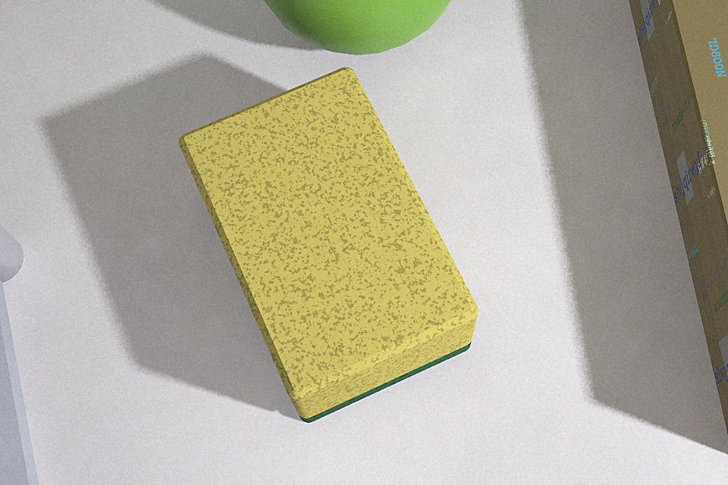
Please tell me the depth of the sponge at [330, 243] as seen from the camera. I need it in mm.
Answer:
272
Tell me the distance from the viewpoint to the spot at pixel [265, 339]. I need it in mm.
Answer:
265
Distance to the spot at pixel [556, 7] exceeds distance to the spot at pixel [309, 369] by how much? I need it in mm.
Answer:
79
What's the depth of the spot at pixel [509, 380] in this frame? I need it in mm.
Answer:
294
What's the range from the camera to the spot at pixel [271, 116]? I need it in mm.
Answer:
287
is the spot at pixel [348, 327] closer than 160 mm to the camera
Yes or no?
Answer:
No
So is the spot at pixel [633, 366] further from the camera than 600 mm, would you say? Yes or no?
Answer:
No
